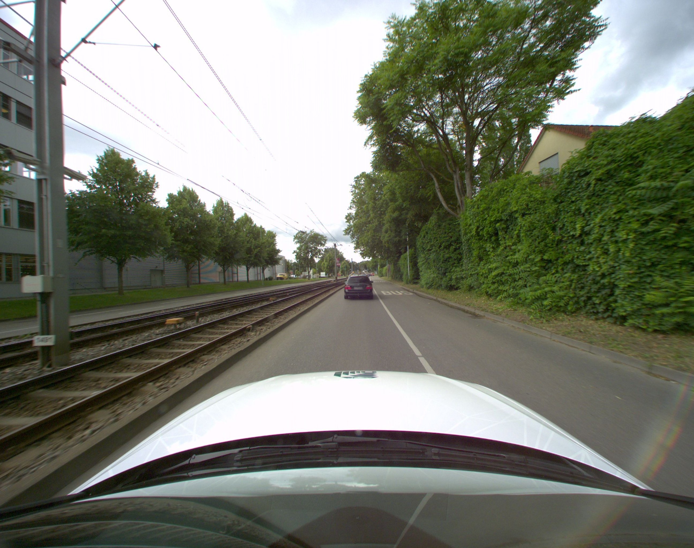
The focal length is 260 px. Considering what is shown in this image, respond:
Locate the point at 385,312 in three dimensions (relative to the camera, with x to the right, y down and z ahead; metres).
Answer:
(1.32, 1.52, 10.04)

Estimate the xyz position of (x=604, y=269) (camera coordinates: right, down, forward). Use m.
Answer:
(5.39, -0.06, 5.55)

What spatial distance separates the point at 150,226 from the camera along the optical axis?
22.1m

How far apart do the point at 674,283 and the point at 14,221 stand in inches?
1494

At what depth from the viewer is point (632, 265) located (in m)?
5.07

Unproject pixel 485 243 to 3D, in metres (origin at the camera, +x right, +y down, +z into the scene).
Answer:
(5.23, -1.11, 10.17)

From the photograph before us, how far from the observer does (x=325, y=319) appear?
863 centimetres

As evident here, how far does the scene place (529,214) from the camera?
777 cm

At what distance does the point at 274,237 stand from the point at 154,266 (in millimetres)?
27452

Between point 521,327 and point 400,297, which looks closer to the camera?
point 521,327

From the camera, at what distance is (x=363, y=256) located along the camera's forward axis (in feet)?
148

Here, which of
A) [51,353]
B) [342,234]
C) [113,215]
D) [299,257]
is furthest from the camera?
[299,257]

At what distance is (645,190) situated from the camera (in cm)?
477

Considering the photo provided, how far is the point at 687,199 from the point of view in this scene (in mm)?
4604

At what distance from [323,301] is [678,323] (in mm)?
12568

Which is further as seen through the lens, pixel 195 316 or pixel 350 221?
pixel 350 221

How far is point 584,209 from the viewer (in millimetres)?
5915

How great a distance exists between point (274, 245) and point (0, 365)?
57124 millimetres

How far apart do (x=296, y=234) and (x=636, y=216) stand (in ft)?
236

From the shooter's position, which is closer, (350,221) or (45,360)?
(45,360)

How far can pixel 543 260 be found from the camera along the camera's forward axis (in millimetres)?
7579

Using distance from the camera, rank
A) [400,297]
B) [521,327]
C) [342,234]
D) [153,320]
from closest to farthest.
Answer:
[521,327] → [153,320] → [400,297] → [342,234]

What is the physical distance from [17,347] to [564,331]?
40.7 feet
